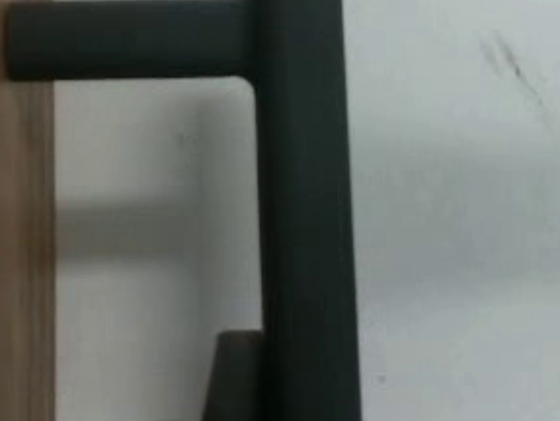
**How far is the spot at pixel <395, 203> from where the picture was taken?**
Approximately 272mm.

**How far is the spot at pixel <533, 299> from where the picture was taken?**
Approximately 270mm.

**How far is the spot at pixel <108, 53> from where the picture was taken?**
Approximately 172mm.

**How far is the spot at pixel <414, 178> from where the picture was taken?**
Approximately 272mm.

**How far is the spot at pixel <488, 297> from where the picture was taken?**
Approximately 270mm.

